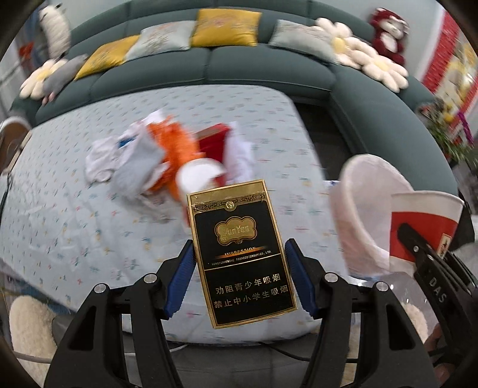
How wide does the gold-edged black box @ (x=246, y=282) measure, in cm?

5.3

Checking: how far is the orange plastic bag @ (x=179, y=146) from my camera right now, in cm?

25.8

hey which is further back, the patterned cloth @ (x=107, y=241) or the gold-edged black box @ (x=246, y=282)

patterned cloth

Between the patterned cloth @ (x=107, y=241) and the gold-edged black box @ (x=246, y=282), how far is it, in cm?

24.3

